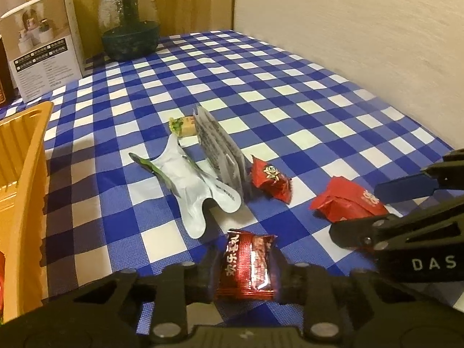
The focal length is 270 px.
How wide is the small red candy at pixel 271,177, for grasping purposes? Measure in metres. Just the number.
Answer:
0.02
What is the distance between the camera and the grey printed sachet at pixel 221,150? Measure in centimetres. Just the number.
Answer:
19
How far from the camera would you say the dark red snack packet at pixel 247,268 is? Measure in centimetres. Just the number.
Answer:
15
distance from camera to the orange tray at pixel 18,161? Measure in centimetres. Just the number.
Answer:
21
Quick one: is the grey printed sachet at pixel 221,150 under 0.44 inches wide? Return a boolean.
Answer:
false
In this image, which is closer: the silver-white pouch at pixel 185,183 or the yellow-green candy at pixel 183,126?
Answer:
silver-white pouch
